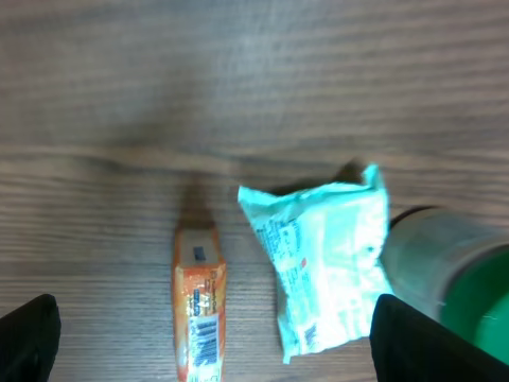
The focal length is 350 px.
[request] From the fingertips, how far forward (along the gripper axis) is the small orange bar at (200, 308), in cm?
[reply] about 5.4 centimetres
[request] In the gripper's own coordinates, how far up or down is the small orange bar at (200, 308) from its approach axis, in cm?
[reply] 5.1 centimetres down
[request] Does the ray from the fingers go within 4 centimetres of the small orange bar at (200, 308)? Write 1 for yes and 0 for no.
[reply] 0
